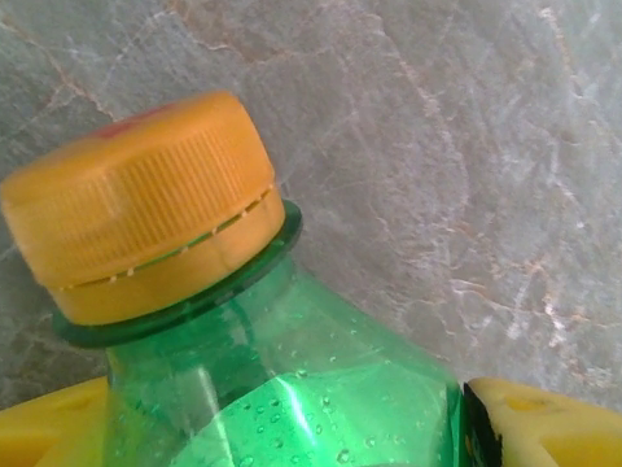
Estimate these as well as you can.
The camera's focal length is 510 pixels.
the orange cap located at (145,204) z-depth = 2.5in
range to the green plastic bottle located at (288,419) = 2.7in
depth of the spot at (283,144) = 4.5in
